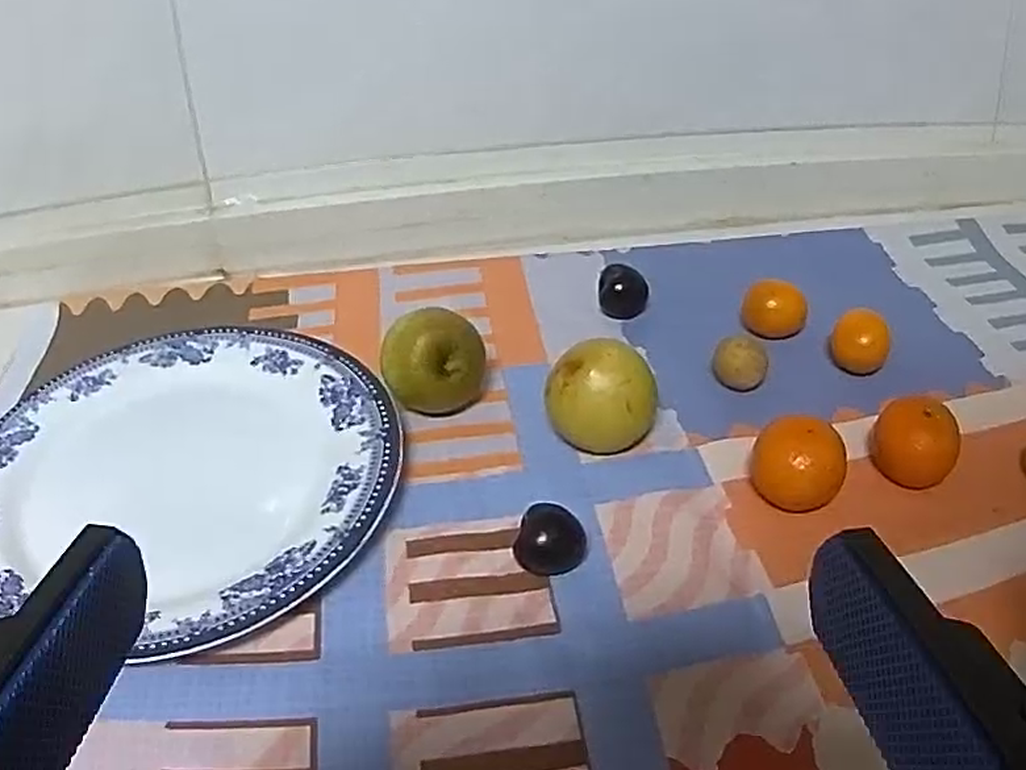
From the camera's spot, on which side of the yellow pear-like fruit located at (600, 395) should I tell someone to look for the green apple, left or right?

left

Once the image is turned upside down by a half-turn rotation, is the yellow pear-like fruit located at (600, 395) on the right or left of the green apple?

left

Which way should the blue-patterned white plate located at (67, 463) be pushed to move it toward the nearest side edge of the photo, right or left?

left

